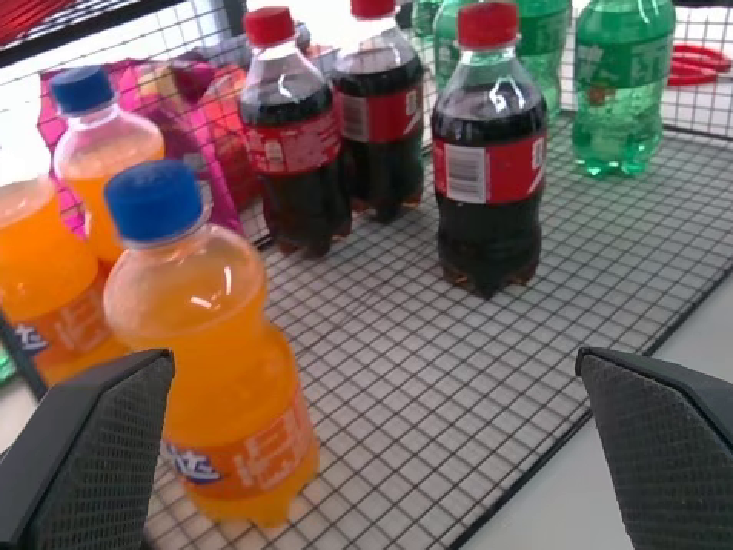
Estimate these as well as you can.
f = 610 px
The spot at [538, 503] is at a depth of 25.1 centimeters.
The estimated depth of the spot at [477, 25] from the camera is 29.7 centimeters.
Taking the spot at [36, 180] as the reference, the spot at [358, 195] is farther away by 15.7 centimeters.
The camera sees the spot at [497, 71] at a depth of 30.8 centimeters.
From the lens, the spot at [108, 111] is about 29.3 centimeters away.
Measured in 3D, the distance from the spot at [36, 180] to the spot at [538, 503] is 27.3 centimeters.
